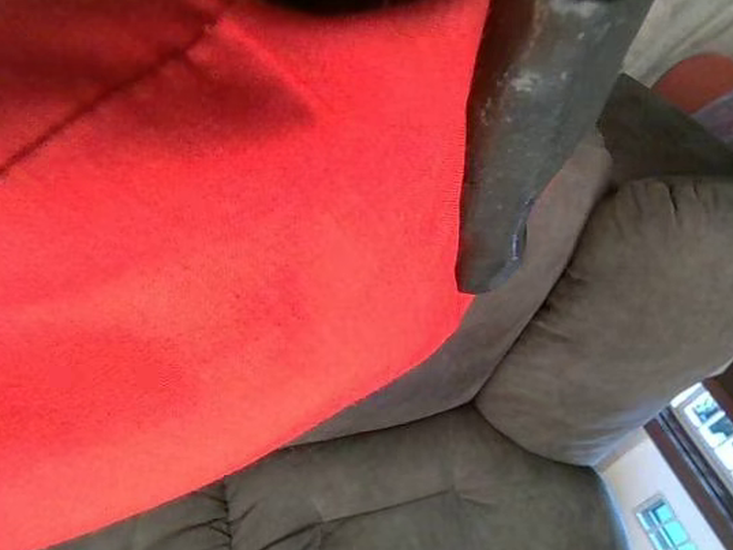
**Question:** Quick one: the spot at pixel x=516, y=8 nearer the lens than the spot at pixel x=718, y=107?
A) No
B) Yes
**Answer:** B

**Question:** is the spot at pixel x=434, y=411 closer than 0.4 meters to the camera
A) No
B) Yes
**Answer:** A

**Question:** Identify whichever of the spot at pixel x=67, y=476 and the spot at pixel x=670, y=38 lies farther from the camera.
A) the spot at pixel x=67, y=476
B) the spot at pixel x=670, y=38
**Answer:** B

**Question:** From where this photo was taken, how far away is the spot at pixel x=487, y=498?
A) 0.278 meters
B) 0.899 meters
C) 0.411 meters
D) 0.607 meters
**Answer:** B

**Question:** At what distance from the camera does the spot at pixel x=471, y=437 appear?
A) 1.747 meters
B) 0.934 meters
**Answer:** B

